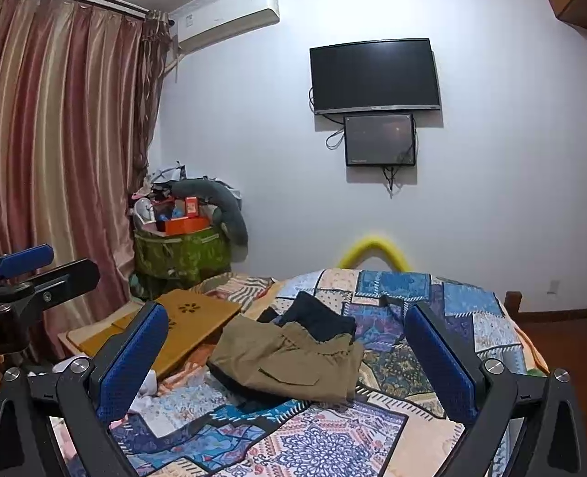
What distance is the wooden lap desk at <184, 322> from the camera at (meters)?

0.85 m.

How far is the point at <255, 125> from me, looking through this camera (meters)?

1.74 m.

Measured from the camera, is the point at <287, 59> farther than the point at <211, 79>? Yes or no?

No.

